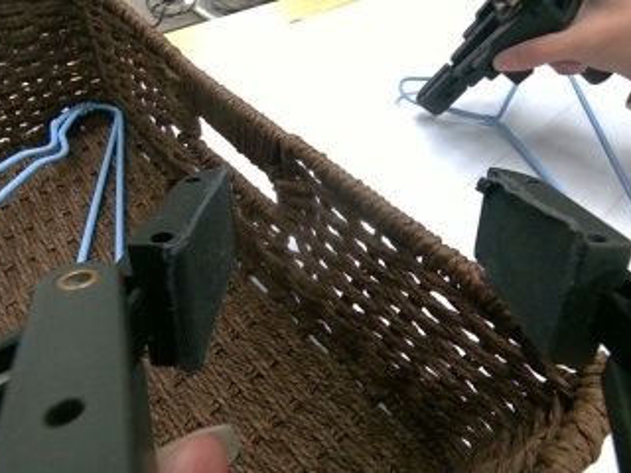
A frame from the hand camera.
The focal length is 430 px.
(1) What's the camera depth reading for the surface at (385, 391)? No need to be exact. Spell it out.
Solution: two hundred twenty millimetres
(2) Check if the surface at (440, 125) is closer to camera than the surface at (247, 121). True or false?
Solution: false
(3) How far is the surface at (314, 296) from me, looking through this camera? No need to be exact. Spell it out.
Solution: two hundred twenty-four millimetres
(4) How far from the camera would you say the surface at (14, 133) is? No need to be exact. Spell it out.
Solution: three hundred twenty-seven millimetres
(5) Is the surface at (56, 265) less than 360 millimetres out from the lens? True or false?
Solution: true
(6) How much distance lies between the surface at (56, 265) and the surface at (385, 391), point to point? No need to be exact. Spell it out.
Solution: two hundred ten millimetres
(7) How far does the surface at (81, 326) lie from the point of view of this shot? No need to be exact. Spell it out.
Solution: sixty-four millimetres
